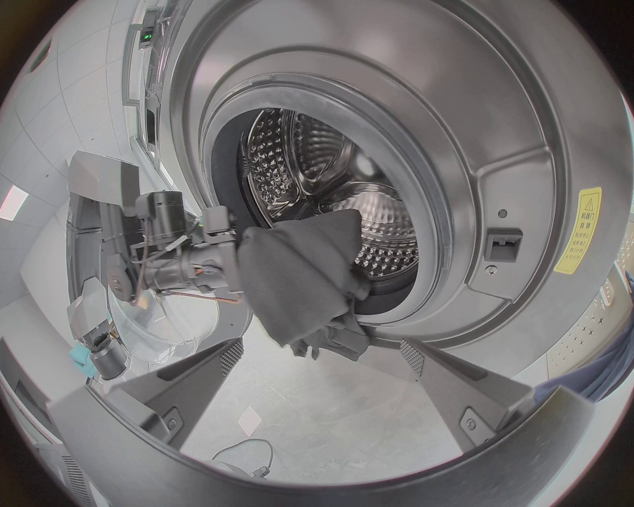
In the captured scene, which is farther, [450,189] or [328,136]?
[328,136]

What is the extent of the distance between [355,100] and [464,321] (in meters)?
0.192

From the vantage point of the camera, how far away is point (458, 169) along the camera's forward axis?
0.064m

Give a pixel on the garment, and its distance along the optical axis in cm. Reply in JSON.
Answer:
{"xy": [298, 283], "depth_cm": 13.9}

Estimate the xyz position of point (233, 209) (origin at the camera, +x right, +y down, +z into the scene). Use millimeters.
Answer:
(-142, -75, 270)

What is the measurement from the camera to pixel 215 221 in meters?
0.175

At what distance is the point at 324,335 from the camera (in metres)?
0.249

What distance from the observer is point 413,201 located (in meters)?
0.087

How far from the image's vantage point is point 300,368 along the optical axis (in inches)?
20.75

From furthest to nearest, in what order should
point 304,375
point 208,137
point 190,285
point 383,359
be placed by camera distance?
point 304,375 → point 383,359 → point 190,285 → point 208,137

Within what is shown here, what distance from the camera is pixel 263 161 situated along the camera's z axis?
404mm

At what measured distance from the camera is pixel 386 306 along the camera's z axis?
205mm

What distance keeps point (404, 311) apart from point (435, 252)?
0.089m

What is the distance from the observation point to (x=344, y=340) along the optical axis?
10.30 inches

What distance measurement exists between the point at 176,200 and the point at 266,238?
13.1cm

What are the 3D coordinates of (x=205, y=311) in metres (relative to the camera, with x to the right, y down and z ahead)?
(-0.258, 0.135, 0.342)

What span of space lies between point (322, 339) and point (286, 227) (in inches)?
7.41

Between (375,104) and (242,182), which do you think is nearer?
(375,104)
